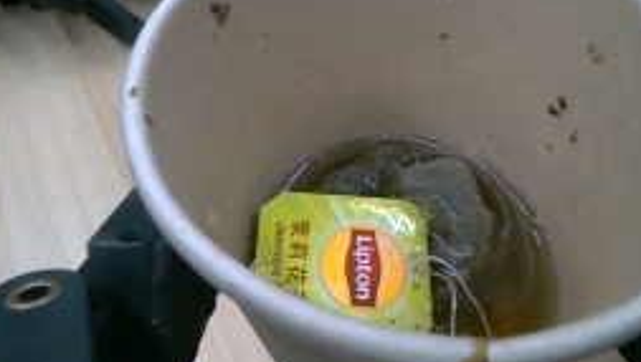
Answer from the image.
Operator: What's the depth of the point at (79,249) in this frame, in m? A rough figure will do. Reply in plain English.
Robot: The point at (79,249) sits about 0.28 m away.
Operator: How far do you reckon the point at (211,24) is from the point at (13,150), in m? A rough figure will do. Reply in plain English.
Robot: roughly 0.30 m
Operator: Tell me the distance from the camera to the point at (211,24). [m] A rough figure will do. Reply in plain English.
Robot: Roughly 0.08 m.
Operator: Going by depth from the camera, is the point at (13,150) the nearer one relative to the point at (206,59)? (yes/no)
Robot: no
